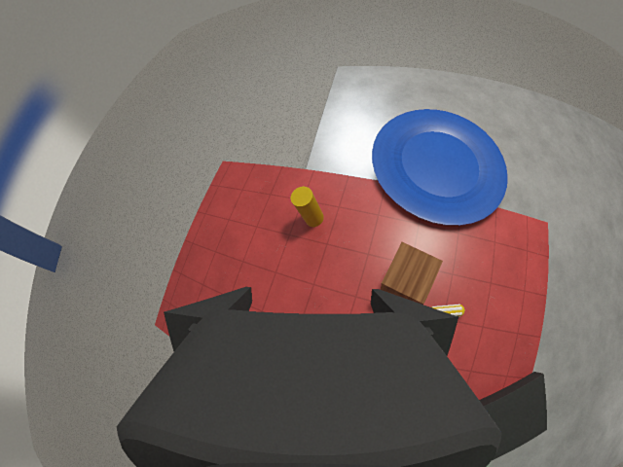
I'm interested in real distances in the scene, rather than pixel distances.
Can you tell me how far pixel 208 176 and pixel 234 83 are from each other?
3.199 ft

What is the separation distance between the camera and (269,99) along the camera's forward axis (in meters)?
1.458

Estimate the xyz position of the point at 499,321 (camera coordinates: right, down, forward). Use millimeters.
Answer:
(247, 115, 241)

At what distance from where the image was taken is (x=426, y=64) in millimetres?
1260

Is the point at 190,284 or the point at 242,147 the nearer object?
the point at 190,284

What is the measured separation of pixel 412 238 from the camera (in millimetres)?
314

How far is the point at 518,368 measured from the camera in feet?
0.684

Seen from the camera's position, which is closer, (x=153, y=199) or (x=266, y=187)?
(x=266, y=187)

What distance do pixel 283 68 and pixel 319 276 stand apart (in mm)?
1839

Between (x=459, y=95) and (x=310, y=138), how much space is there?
92.4 centimetres

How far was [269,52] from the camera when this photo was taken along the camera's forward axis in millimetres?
1781

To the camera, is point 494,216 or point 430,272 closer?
point 430,272

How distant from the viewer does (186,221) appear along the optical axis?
1.249 meters

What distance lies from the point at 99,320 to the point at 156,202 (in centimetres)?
96.1

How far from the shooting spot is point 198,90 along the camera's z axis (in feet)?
6.028

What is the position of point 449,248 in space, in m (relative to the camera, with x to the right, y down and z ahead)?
(0.186, 0.020, 0.296)

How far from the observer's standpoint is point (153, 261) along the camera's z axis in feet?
4.005
